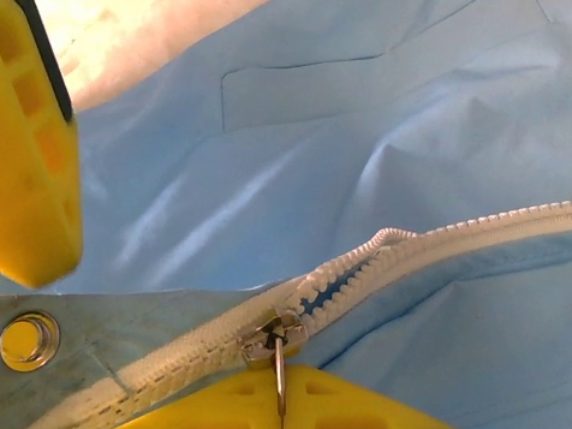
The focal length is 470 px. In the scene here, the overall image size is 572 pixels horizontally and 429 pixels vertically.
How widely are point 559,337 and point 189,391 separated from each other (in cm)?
13.8

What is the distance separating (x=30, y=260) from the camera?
103 millimetres

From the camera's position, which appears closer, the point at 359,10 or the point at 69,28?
the point at 359,10

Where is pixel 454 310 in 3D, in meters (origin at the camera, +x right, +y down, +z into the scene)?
(0.062, 0.035, 0.175)

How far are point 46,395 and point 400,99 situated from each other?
204 millimetres

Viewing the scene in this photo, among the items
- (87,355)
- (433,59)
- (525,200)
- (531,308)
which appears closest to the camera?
(87,355)

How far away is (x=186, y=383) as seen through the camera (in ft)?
0.296

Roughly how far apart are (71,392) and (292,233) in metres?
0.149

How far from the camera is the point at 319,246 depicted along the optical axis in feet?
0.730

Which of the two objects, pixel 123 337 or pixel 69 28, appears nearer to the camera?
pixel 123 337

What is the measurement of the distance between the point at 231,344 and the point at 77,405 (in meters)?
0.030

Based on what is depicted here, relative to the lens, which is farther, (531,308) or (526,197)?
(526,197)

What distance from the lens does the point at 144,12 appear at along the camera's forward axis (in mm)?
330

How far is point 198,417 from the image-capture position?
70mm

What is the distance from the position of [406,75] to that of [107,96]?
19.5 centimetres

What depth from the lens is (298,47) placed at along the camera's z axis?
26.8 cm

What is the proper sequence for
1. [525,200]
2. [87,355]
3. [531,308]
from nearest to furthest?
[87,355] < [531,308] < [525,200]

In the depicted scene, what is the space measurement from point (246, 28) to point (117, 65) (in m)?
0.101

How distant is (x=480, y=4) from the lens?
0.241m

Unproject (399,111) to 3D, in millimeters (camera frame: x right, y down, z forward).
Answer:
(56, -51, 233)

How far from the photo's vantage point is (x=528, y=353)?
0.169 meters

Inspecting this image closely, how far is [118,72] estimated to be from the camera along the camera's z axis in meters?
0.318

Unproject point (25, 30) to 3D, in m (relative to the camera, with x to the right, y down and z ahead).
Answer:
(-0.055, -0.039, 0.098)
